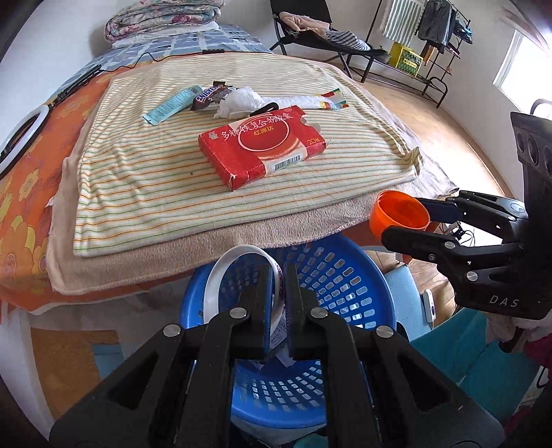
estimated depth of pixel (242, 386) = 21.8cm
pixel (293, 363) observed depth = 36.1cm
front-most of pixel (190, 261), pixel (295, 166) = Pixel (190, 261)
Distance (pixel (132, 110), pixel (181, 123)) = 11.7cm
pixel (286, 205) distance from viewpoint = 20.7cm
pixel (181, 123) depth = 24.9cm
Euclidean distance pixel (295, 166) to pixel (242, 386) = 29.6cm
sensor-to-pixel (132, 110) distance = 25.6cm
